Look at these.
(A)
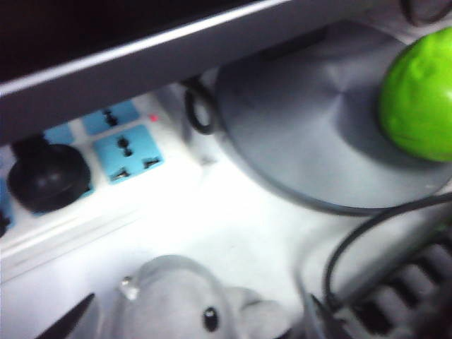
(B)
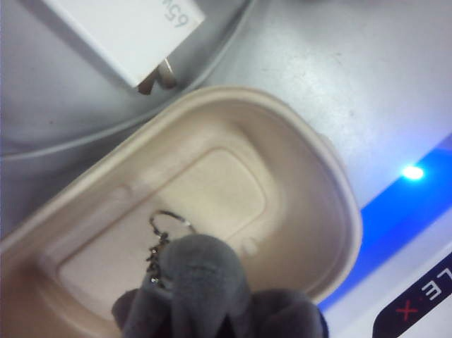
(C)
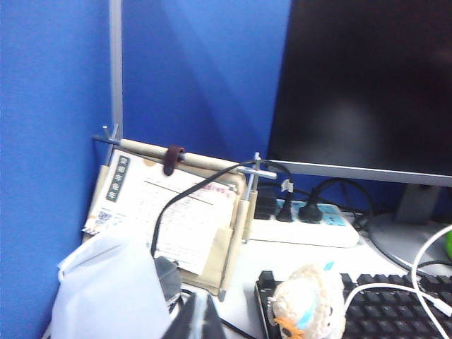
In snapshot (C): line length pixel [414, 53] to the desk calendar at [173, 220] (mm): 358
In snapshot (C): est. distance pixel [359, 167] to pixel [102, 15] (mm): 411
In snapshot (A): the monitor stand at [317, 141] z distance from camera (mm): 230
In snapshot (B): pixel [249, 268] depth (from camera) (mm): 187
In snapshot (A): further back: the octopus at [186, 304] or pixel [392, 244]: pixel [392, 244]
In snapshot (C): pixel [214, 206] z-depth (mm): 390
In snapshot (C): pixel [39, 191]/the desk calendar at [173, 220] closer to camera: pixel [39, 191]
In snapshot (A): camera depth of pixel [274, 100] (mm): 247
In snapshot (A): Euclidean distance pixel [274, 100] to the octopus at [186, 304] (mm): 171
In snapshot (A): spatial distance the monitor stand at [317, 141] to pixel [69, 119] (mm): 180
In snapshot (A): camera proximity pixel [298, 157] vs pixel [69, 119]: pixel [69, 119]
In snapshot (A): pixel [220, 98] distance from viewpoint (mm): 246
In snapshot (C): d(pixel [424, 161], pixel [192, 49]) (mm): 384
